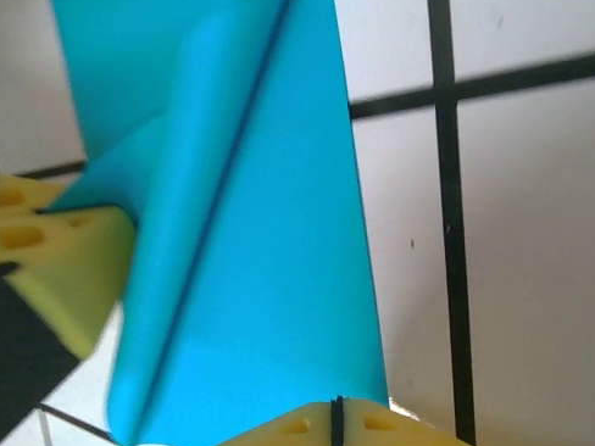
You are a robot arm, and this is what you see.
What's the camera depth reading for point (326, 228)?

4.0 in

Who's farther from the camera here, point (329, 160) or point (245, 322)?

point (245, 322)

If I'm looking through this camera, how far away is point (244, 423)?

5.1 in

